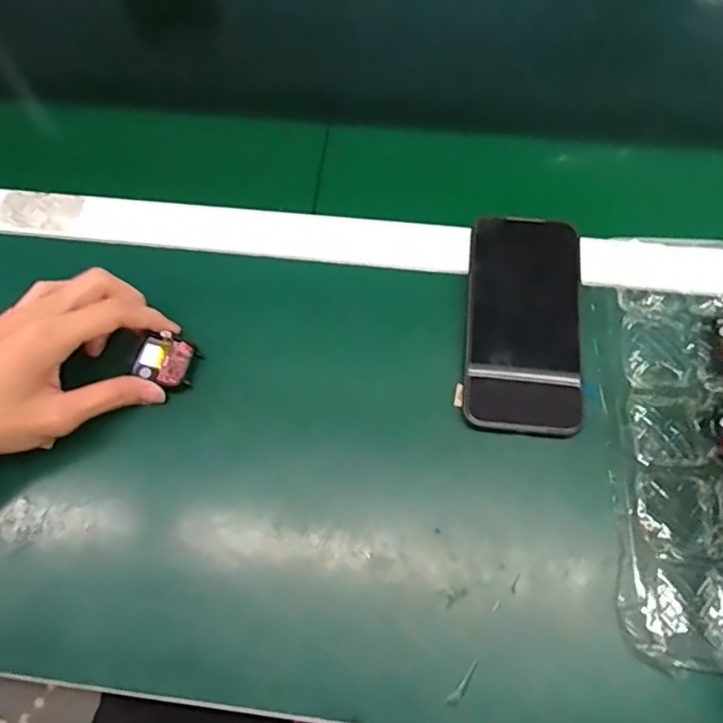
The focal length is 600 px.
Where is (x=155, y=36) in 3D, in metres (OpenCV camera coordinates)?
(-0.422, -0.665, 1.223)

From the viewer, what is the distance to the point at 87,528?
1.351 feet

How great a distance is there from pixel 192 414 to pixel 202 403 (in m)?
0.010

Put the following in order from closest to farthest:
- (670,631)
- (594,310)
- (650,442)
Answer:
(670,631)
(650,442)
(594,310)

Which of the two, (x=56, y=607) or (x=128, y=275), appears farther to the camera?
(x=128, y=275)

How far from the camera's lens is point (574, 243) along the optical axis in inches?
17.24

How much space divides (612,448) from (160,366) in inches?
12.21

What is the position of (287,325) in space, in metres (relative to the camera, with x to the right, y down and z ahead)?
(-0.054, -0.026, 0.439)

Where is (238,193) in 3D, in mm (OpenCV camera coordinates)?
(-135, -184, 652)

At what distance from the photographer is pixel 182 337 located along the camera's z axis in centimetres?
42.7

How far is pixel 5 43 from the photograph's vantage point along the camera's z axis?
106.8 centimetres

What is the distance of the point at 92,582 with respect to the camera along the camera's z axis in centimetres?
41.3

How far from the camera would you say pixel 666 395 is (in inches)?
15.75

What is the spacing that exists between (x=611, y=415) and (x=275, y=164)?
16.75 inches

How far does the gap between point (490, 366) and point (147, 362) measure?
23.7 cm

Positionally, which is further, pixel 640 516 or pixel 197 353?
pixel 197 353

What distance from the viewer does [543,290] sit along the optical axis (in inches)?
16.78

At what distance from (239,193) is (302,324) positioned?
276 mm

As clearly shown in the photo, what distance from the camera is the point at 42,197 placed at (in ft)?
1.607

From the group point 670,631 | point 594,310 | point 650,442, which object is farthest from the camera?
point 594,310

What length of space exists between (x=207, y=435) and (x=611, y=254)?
323 mm

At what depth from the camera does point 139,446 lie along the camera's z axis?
421 mm
